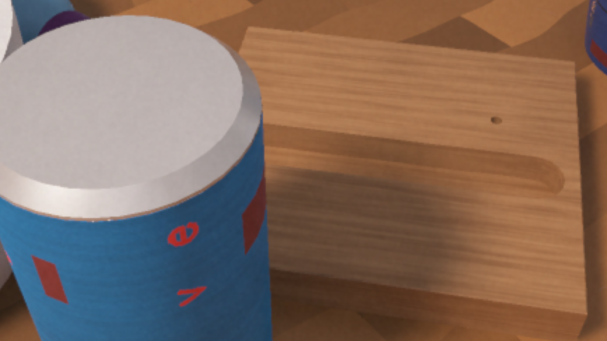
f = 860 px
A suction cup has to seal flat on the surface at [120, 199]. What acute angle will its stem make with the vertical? 45 deg
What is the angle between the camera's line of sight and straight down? 44 deg
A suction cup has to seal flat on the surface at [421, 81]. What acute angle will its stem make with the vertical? 0 deg
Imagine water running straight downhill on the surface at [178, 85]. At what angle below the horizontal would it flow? 0 deg
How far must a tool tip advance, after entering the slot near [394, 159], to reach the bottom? 12 mm
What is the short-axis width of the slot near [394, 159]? 22 mm
